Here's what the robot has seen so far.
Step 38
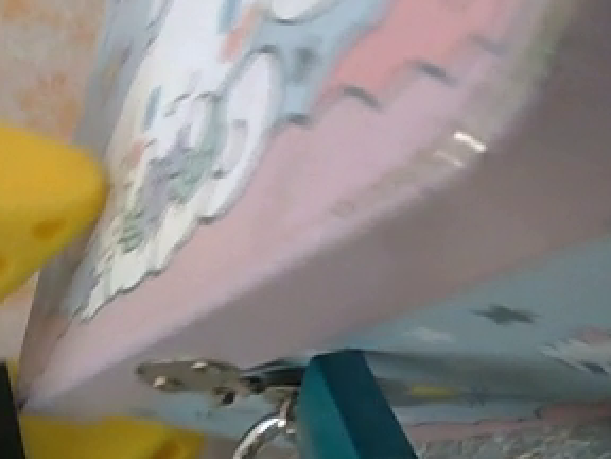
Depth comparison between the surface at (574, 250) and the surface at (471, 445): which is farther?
the surface at (471, 445)
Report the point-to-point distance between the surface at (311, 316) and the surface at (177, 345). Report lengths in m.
0.024 metres
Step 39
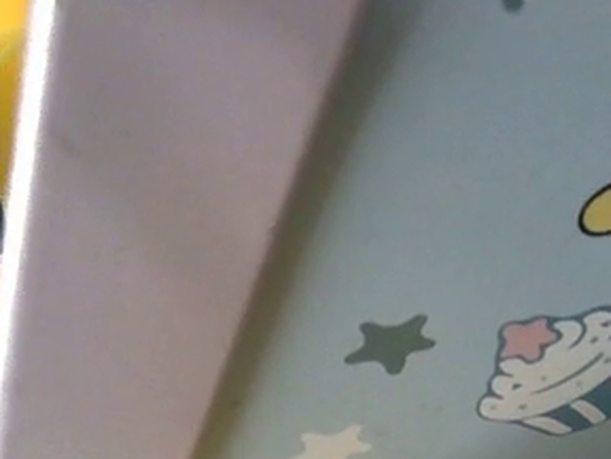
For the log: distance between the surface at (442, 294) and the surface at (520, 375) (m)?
0.013 metres
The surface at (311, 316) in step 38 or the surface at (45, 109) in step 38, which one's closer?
the surface at (311, 316) in step 38
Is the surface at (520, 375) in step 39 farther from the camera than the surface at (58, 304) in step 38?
no
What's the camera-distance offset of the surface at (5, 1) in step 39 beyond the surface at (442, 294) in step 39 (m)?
0.095 metres
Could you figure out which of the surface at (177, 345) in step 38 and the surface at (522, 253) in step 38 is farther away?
the surface at (177, 345) in step 38
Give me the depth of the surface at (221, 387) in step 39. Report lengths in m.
0.061 metres
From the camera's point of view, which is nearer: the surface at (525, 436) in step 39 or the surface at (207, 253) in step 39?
the surface at (207, 253) in step 39
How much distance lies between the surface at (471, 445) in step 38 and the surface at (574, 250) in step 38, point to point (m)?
0.101 metres
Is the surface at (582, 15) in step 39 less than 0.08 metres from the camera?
yes
